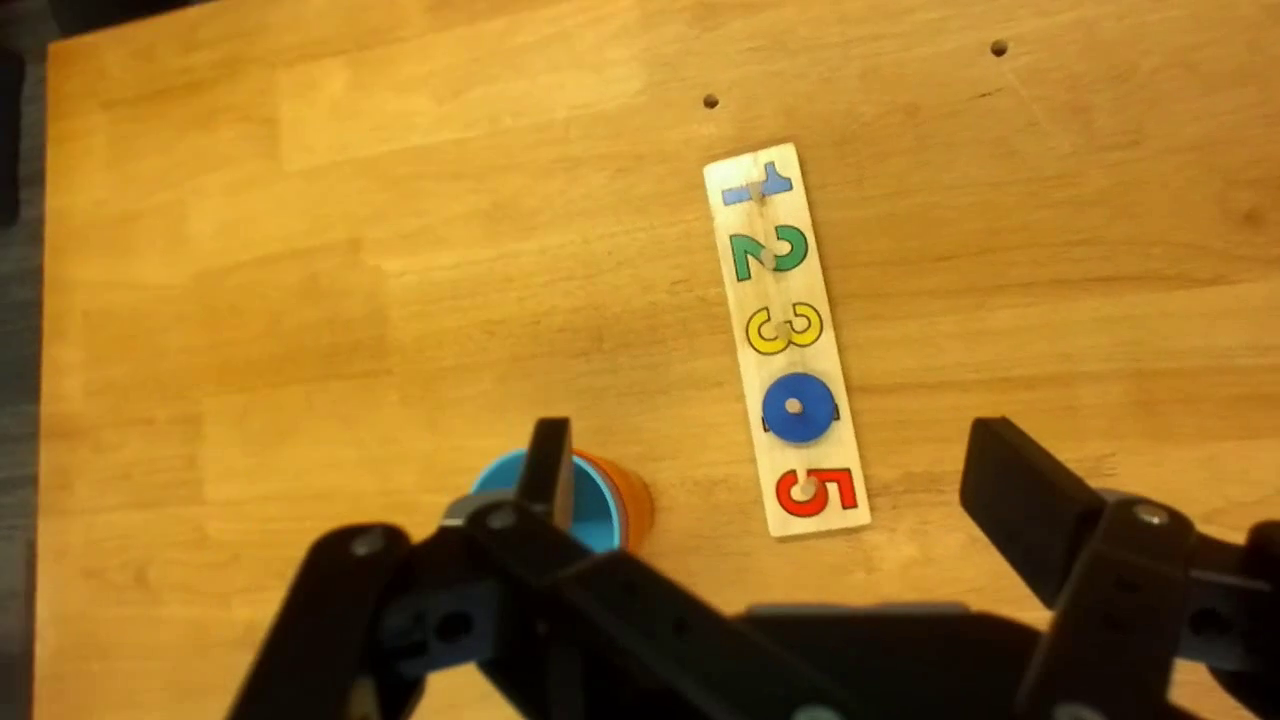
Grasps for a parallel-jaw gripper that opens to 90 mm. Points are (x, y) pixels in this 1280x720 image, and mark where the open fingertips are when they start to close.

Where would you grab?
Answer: [[723, 343], [846, 308]]

